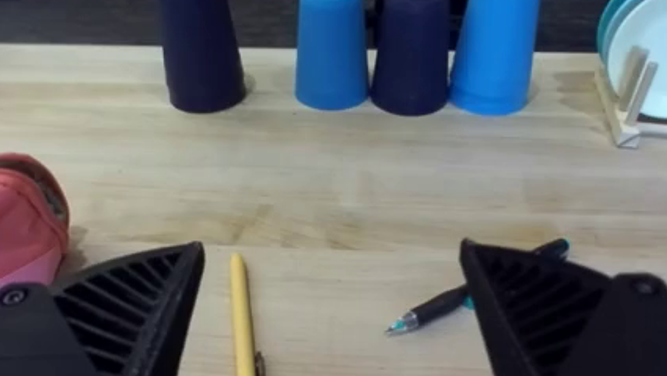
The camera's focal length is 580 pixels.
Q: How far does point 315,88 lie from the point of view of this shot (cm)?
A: 53.8
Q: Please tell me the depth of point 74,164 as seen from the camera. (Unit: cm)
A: 48.0
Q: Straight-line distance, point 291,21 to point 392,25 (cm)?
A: 250.5
